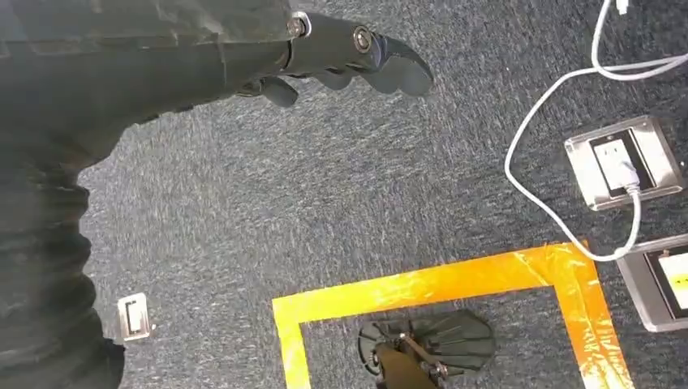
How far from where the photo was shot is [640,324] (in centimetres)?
43.9

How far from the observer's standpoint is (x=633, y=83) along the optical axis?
0.456 metres

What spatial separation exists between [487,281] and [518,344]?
9.7 cm

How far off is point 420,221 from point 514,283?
0.168 meters

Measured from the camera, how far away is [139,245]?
0.942 m

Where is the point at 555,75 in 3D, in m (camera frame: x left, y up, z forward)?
(-0.298, 0.175, 0.499)

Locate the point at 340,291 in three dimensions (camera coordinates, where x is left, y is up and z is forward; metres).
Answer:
(0.018, -0.177, 0.646)

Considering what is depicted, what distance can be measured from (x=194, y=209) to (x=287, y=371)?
1.428ft

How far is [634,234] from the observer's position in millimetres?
415

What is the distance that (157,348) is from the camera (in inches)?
34.92

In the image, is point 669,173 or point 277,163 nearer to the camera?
point 669,173

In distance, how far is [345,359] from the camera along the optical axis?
2.082 feet

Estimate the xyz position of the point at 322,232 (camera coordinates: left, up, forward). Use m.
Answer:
(0.053, -0.069, 0.671)

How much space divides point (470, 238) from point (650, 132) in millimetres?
268

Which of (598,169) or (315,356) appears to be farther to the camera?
(315,356)

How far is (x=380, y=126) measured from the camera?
626 mm

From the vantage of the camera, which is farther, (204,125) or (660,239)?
(204,125)

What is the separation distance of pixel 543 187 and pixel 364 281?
1.074ft

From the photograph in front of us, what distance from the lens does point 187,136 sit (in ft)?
2.857

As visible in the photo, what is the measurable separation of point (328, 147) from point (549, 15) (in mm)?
415

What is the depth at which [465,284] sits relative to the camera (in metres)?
0.542
